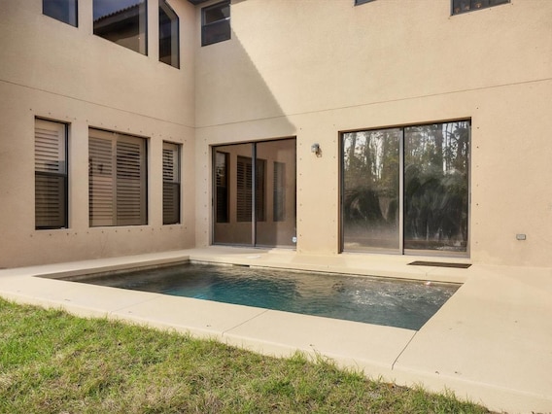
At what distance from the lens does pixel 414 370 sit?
2.26 metres

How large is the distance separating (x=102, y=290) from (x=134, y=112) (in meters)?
4.61

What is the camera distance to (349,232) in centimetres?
789

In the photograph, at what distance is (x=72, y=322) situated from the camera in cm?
349

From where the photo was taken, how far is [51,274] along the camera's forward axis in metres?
5.64

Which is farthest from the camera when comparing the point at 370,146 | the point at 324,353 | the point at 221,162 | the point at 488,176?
the point at 221,162

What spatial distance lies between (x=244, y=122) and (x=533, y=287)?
20.4ft

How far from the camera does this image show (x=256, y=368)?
8.21 feet

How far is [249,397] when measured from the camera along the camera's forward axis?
2.17 metres

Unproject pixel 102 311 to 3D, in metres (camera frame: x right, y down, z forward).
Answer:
(-1.60, 0.96, 3.64)

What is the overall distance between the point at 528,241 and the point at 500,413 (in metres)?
5.07

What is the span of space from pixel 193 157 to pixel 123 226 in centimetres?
249

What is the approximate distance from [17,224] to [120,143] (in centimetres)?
253

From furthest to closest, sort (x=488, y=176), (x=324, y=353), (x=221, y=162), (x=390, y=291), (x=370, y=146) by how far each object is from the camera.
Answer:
1. (x=221, y=162)
2. (x=370, y=146)
3. (x=488, y=176)
4. (x=390, y=291)
5. (x=324, y=353)

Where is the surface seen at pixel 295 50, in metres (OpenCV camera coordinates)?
(0.41, -3.23, 8.18)

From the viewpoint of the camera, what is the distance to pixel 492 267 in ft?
20.2

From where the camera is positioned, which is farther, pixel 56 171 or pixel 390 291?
pixel 56 171

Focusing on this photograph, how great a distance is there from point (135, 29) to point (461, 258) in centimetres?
772

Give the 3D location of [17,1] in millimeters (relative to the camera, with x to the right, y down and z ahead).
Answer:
(-4032, -3200, 6136)

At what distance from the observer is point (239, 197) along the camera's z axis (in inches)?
364

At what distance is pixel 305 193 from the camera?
8.10 meters

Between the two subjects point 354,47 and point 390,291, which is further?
point 354,47
